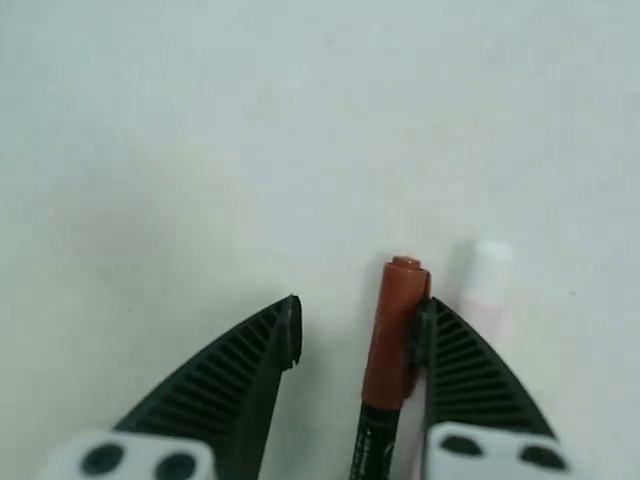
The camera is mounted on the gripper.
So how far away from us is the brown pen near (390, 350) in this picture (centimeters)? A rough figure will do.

Approximately 13 cm.

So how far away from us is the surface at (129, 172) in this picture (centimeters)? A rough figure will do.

Approximately 16 cm.

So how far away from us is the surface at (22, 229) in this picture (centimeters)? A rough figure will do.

Approximately 17 cm.

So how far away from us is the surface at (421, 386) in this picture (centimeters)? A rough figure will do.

Approximately 13 cm.

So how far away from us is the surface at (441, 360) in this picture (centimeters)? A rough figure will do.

Approximately 10 cm.

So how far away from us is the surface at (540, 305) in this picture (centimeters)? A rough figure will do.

Approximately 14 cm.

